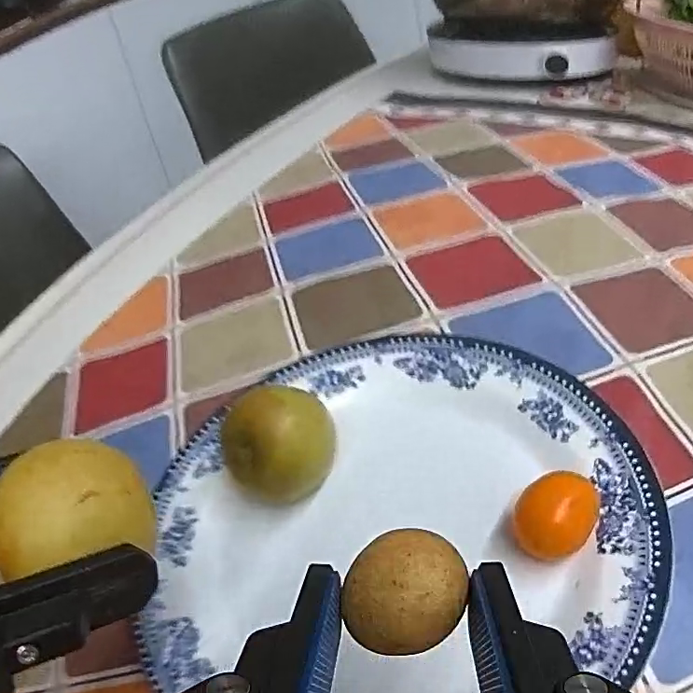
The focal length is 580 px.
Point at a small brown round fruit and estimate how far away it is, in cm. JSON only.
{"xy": [406, 591], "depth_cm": 11.0}
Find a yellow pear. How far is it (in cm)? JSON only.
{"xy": [70, 507], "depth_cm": 11.5}
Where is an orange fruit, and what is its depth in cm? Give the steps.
Location: (555, 514)
Edge pixels: (555, 471), (555, 562)
Span in pixels = 562 - 471 = 91 px
Actual span ≈ 3.3 cm
Depth = focal length * actual span / span in pixels = 580 * 3.3 / 91 = 21.0 cm
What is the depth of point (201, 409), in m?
0.30
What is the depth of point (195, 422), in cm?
29.2
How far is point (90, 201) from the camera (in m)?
0.89
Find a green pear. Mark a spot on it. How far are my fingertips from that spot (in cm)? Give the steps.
Where the fingertips would meet: pixel (409, 584), depth ≈ 12.9 cm
Green pear: pixel (277, 456), depth ≈ 22.2 cm
Forward = object depth - fingertip depth = 22.2 - 12.9 = 9.3 cm
Right of the fingertips ≈ -5.1 cm
Down from the fingertips ≈ -2.4 cm
Distance = sqrt(forward^2 + right^2 + down^2) = sqrt(9.3^2 + (-5.1)^2 + (-2.4)^2) = 10.9 cm
